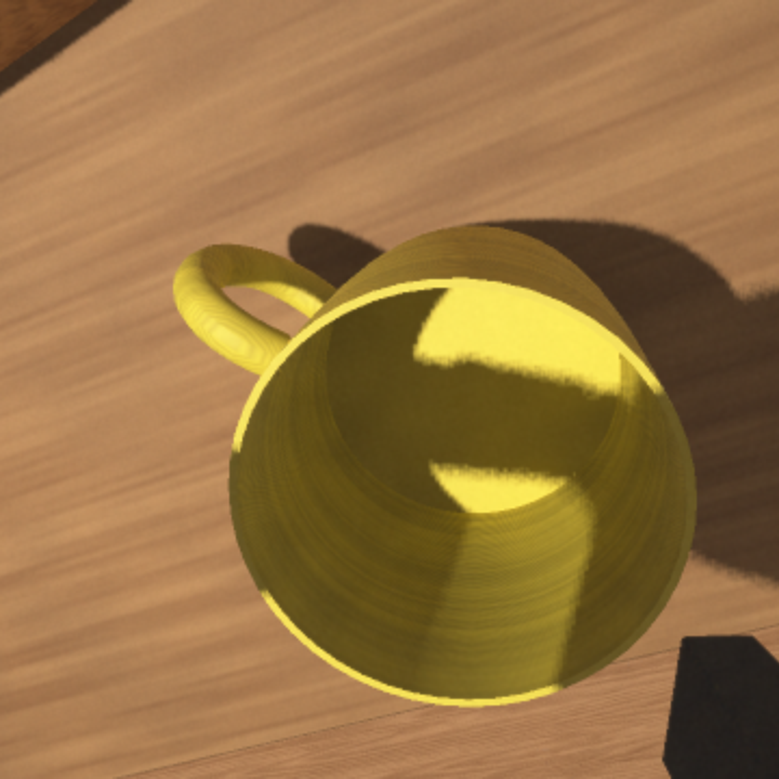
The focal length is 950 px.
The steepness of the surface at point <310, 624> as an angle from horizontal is 89 deg.
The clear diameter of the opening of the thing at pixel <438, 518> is 8.2 centimetres.
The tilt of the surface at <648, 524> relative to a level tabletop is 89 deg.
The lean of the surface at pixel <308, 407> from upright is 3 deg.
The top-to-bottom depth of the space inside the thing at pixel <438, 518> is 8.2 centimetres.
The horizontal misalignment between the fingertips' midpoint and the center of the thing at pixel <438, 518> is 1.4 centimetres.
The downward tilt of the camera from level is 72 deg.
